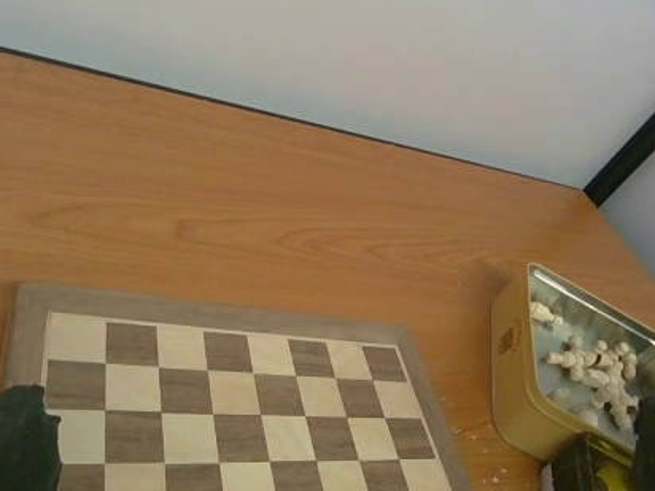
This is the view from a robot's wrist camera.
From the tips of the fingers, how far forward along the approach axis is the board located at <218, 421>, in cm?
20.2 centimetres more.

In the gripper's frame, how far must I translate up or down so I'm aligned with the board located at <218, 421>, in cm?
You'd move 19.7 centimetres down.

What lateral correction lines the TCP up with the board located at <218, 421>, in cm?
7.3 centimetres left or so.

